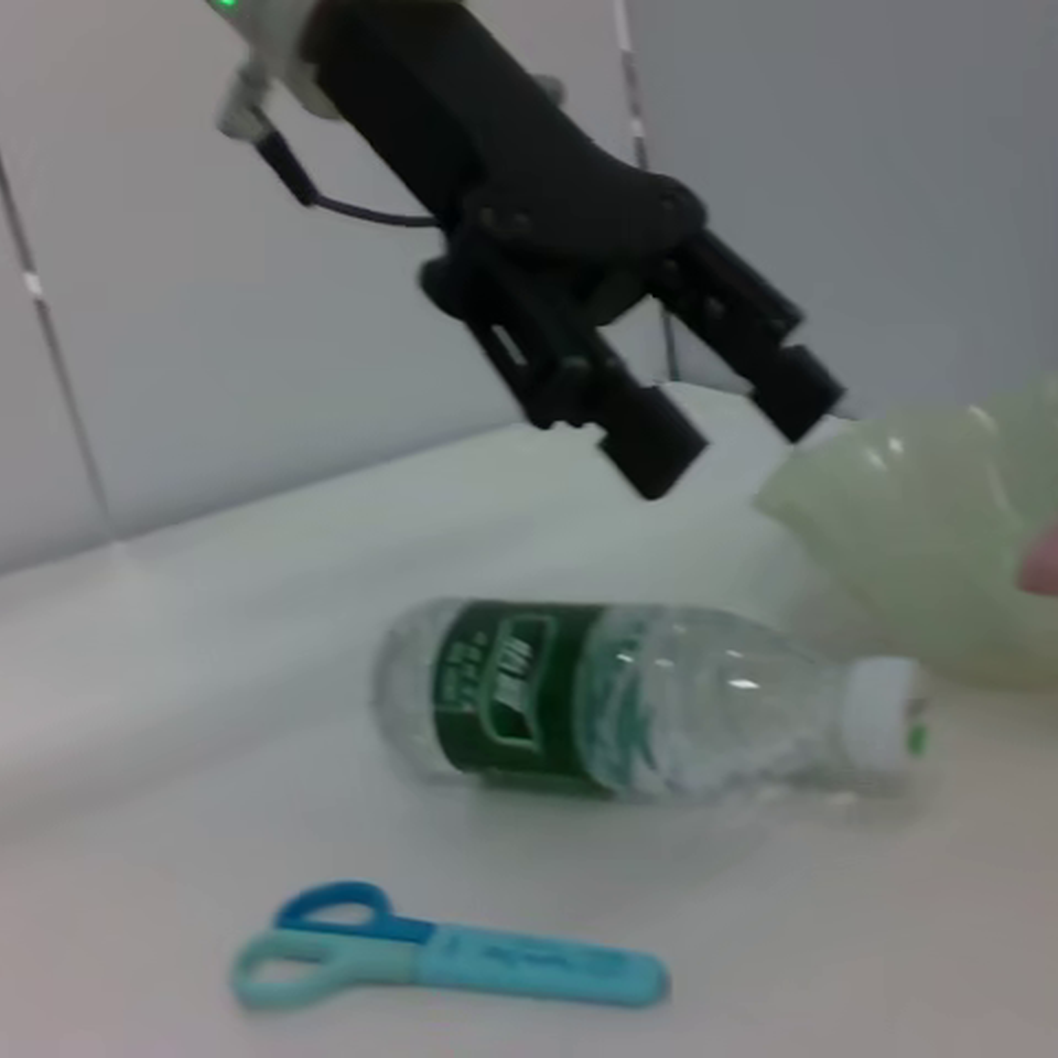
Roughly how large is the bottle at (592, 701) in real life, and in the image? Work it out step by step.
True size ~ 17.9 cm
Opposite edges: (373, 695), (915, 710)
Size in pixels = sqrt((915 - 373)**2 + (710 - 695)**2) = 542 px
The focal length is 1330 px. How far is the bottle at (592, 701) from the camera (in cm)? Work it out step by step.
Distance = focal length * true size / size in pixels = 1330 * 17.9 / 542 = 43.9 cm
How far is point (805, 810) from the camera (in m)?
0.407
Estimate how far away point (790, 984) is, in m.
0.335
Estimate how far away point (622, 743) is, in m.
0.405
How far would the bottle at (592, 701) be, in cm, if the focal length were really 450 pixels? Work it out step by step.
Distance = focal length * true size / size in pixels = 450 * 17.9 / 542 = 14.9 cm
